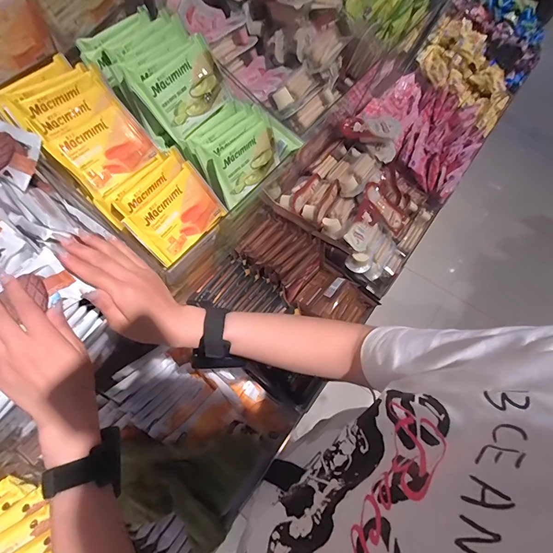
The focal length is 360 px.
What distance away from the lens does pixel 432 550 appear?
0.200 meters

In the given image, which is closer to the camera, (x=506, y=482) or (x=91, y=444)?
(x=506, y=482)

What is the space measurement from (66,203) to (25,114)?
0.363 ft

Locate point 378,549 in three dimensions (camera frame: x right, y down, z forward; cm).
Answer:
(6.3, 16.8, 22.4)

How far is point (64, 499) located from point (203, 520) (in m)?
0.262

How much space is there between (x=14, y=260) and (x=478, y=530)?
18.12 inches

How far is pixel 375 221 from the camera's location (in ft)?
2.518

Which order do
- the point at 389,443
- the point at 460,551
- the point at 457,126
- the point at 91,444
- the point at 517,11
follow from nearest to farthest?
the point at 460,551
the point at 389,443
the point at 91,444
the point at 457,126
the point at 517,11

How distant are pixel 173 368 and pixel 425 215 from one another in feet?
2.100

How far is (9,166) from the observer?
42.5 centimetres

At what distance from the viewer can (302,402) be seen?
26.87 inches

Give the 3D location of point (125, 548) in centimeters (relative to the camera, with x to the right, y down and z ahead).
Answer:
(-13.6, 24.4, 32.8)

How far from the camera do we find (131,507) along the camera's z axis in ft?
1.613

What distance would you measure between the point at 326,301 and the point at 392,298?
1052 mm

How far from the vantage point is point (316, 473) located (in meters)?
0.374

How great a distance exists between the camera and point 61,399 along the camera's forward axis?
34.5cm

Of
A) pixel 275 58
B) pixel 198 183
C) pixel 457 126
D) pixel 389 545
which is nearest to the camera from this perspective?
pixel 389 545

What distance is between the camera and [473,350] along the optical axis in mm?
264

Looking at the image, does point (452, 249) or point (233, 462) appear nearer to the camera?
point (233, 462)

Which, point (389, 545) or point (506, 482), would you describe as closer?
point (506, 482)

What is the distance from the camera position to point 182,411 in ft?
1.851

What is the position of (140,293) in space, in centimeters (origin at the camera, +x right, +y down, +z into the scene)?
(-14.5, 1.9, 39.1)

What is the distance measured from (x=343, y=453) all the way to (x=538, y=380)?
0.206 meters
